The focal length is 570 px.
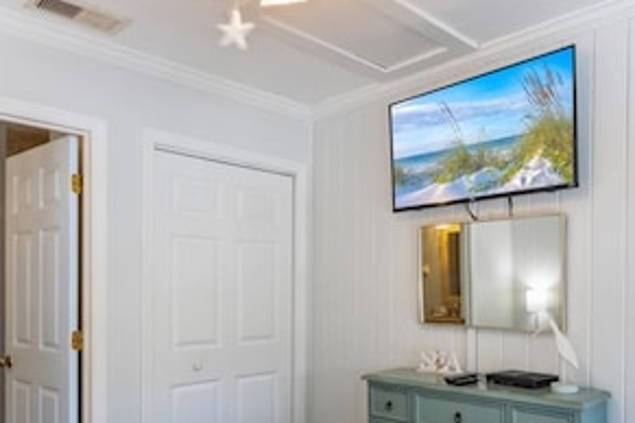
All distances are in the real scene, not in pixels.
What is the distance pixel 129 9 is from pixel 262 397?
208cm

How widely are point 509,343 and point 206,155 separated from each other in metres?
1.86

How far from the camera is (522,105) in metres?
2.49

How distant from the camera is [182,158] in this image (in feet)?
10.2

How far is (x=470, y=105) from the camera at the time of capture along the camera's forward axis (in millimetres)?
2693

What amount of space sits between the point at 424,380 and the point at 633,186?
122cm

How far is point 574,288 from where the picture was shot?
2.30 metres

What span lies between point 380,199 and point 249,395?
53.3 inches

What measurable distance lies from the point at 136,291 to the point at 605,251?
7.10 ft

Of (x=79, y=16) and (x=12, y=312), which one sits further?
(x=12, y=312)

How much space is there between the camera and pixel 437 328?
2.82 metres

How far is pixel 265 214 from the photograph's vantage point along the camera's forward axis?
3.44 m

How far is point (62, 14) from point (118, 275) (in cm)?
113

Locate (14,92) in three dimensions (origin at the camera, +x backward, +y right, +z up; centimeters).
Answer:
(-257, -124, 47)

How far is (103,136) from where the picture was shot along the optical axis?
2.80 m

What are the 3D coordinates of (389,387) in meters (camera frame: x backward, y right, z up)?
(-2.58, 0.35, -0.84)

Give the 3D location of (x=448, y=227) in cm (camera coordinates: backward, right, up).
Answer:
(-282, 67, -9)

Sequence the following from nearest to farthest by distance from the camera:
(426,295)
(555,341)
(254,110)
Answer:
(555,341) < (426,295) < (254,110)

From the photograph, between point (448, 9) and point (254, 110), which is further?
point (254, 110)

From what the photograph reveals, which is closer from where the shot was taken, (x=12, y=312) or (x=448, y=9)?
(x=448, y=9)

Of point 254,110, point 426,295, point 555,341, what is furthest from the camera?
point 254,110

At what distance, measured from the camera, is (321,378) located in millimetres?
3390

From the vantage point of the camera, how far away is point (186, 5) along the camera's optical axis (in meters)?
2.46
